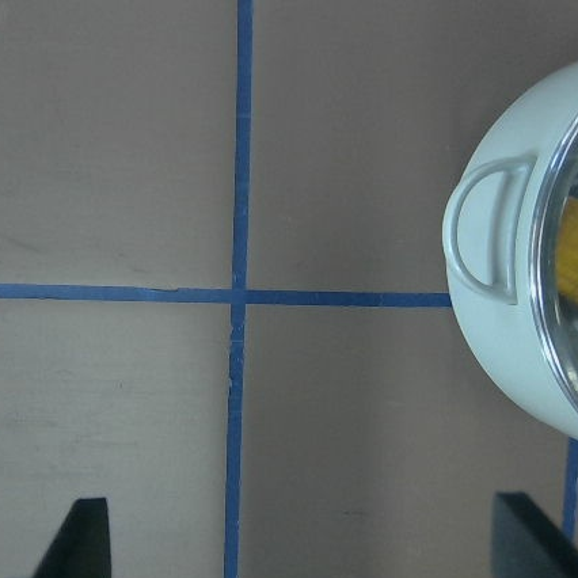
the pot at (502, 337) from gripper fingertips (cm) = 21.6
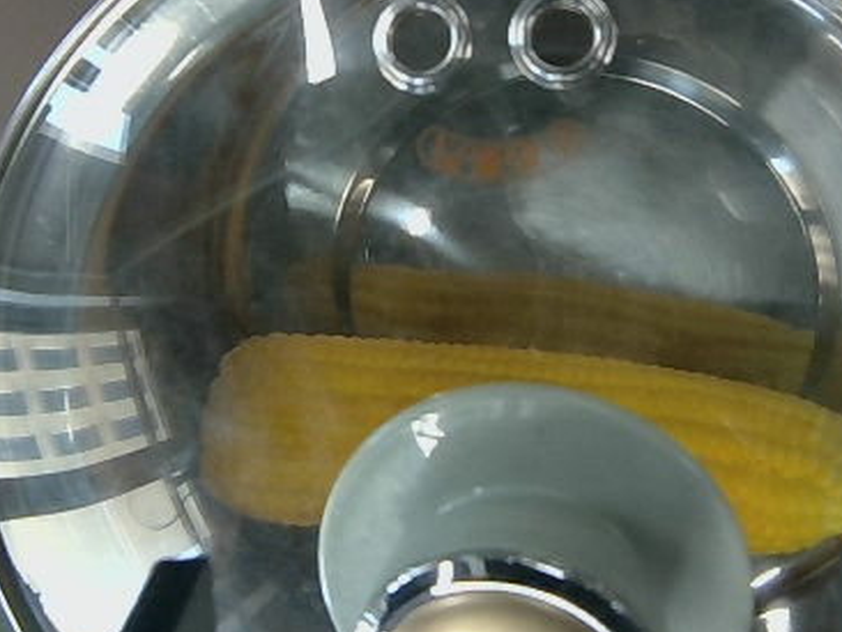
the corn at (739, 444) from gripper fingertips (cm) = 9.6
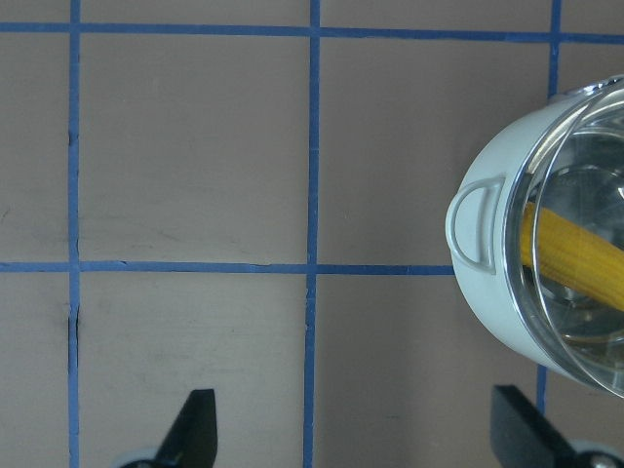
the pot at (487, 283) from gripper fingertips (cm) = 23.1
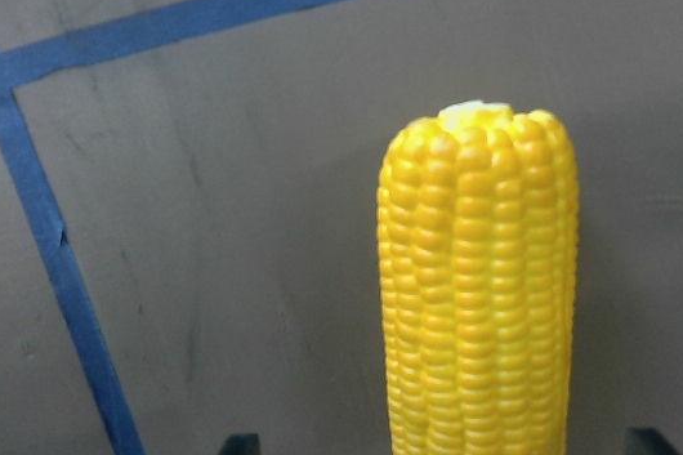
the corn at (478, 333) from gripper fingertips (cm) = 4.4
